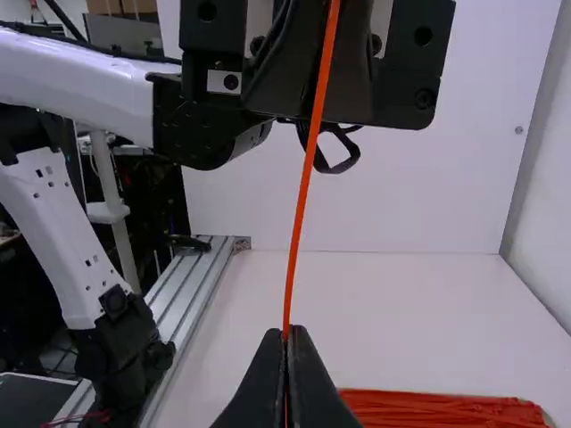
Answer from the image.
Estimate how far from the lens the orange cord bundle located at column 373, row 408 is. ~18.8 inches
